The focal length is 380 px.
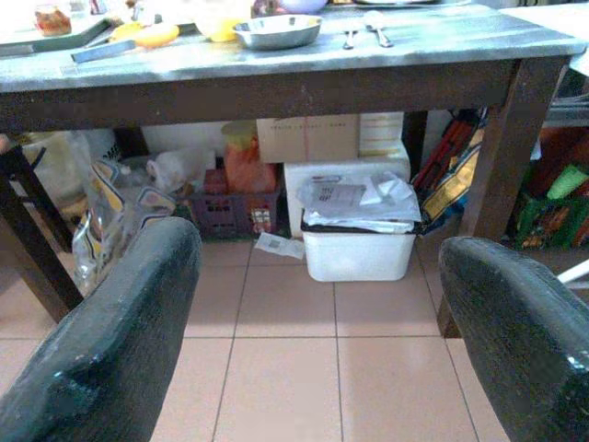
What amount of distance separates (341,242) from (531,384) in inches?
37.73

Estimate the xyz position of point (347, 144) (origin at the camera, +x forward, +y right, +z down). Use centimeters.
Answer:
(112.3, 14.7, -22.2)

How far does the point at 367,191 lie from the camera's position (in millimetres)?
1039

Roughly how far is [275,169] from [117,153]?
55.6 cm

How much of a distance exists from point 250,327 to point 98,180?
0.602 metres

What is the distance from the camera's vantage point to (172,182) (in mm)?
1208

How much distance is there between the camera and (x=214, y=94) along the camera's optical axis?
0.595 m

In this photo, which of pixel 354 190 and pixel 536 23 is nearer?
pixel 536 23

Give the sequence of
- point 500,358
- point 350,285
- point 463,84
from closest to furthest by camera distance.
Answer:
point 500,358
point 463,84
point 350,285

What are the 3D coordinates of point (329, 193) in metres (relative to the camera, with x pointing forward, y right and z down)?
(1.052, 0.088, -0.069)

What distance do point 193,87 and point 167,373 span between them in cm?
58.1

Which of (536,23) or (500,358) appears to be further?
(536,23)

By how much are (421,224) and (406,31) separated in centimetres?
49.2

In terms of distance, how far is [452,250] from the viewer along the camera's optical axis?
9.8 centimetres

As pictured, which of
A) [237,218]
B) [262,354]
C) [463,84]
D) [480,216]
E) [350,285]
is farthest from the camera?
[237,218]

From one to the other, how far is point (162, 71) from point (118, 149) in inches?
33.72

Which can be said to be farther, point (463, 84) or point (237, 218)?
point (237, 218)

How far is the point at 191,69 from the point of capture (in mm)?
544

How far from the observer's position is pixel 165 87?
593 mm

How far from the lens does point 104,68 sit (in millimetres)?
580

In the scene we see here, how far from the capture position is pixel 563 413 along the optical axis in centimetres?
6.0

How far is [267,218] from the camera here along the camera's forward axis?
1.282m

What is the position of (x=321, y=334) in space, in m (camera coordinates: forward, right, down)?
(0.998, 0.062, 0.310)
